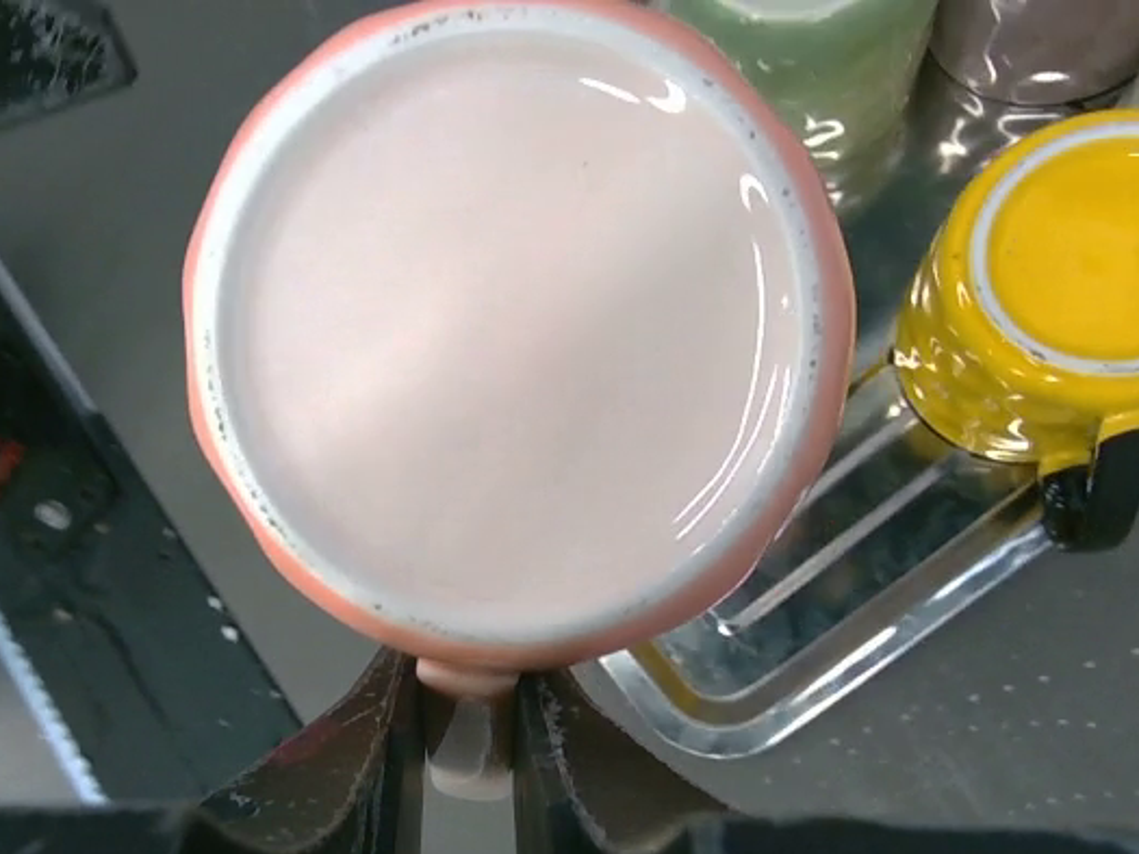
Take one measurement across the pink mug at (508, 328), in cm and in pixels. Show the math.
Real size ≈ 7.2 cm
Endpoints: (234, 501), (798, 148)
Size in the image = sqrt((798 - 234)^2 + (501 - 148)^2) = 665 px
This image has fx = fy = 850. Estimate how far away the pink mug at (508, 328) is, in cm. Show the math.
Depth = focal length * real size / size in the image = 850 * 7.2 / 665 = 9.2 cm
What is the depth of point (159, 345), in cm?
43.5
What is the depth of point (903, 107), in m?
0.310
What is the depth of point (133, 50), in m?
0.450
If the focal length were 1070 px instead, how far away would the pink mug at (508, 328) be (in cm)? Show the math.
Depth = focal length * real size / size in the image = 1070 * 7.2 / 665 = 11.6 cm
